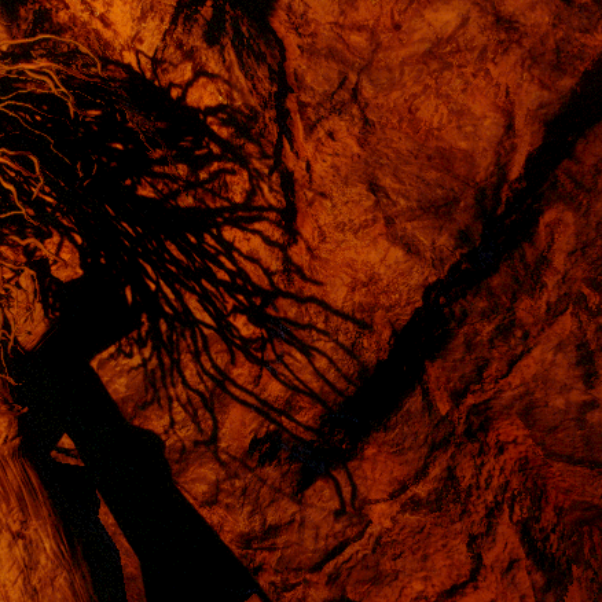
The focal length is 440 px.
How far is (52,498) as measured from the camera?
1.24 meters

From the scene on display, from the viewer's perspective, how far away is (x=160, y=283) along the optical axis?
1.70 metres

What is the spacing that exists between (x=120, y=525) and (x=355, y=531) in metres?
1.03

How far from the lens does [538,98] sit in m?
1.34

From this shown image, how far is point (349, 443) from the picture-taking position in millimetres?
1528

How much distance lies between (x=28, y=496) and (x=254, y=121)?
128cm

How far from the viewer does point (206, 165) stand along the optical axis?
1.41 meters

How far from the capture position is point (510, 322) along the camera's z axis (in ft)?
4.51

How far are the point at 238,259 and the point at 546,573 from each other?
1.35m

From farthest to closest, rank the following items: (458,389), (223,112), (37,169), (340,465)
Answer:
(340,465), (458,389), (223,112), (37,169)

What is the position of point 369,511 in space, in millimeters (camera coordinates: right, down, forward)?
(216, 693, 1547)

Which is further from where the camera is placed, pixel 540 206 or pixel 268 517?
pixel 268 517

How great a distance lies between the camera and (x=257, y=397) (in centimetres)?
164

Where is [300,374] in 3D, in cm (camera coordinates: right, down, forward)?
(-1, 25, 153)

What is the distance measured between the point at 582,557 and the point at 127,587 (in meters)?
1.73

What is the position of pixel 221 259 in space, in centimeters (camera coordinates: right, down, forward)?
(-28, -15, 151)

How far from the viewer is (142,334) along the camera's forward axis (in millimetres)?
1709

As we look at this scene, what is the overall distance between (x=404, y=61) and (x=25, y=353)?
5.45 ft

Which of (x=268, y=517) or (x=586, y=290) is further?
(x=268, y=517)

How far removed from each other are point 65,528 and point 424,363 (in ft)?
3.78

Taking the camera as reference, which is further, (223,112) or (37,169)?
(223,112)

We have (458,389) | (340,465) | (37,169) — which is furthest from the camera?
(340,465)

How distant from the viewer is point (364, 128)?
1472 millimetres
